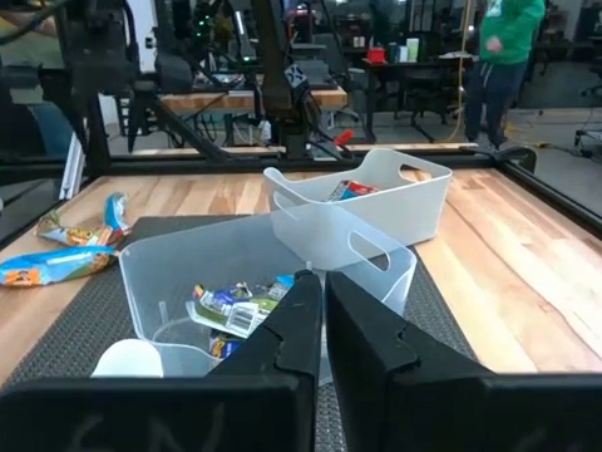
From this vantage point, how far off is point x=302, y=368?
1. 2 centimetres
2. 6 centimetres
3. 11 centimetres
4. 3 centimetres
2
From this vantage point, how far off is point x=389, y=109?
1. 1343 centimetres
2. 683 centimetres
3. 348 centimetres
3
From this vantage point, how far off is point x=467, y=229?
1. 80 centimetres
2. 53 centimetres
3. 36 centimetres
2
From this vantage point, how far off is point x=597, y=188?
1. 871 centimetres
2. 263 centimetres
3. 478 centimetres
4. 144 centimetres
2
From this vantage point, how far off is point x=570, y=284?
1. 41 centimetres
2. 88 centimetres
1
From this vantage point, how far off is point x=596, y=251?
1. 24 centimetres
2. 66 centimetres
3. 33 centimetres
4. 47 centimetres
4
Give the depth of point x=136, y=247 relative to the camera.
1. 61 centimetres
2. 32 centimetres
2
